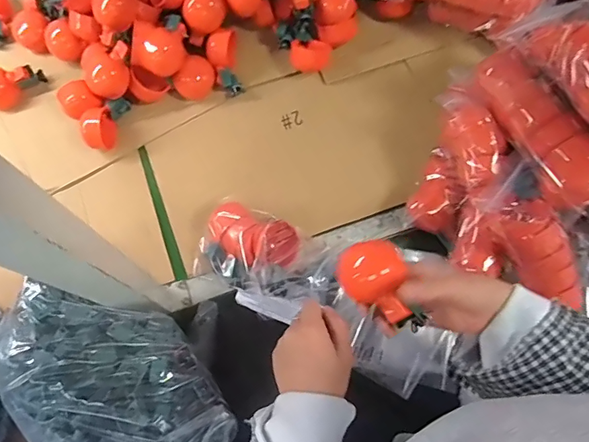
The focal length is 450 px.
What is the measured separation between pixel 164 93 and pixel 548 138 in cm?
53.9

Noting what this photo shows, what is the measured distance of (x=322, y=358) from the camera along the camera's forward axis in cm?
41.6

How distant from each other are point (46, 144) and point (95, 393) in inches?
17.45

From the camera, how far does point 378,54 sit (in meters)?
0.770

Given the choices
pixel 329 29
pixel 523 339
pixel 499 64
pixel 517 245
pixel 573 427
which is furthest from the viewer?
pixel 329 29

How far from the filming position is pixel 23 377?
43.1 centimetres

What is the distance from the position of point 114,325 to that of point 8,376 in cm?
12.8

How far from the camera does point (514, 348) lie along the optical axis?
17.03 inches

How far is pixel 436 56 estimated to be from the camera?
0.775 metres

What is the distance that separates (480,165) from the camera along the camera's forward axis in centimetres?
60.3

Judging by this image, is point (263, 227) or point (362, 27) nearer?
point (263, 227)

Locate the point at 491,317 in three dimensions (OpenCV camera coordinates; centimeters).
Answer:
(18.7, 9.3, 44.7)

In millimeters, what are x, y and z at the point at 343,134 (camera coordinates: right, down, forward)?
(73, -136, 728)

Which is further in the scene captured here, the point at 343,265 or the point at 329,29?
the point at 329,29

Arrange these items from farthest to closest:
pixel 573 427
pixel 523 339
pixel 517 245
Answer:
pixel 517 245, pixel 523 339, pixel 573 427

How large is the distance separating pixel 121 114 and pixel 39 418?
17.82 inches

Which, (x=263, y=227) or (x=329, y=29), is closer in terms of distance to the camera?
(x=263, y=227)

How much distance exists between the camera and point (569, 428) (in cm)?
28.9

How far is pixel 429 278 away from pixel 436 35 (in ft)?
1.710

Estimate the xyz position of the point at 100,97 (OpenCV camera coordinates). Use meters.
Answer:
(-0.300, -0.189, 0.676)

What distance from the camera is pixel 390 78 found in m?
0.769

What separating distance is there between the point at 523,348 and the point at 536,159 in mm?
242

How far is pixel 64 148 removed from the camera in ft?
2.284
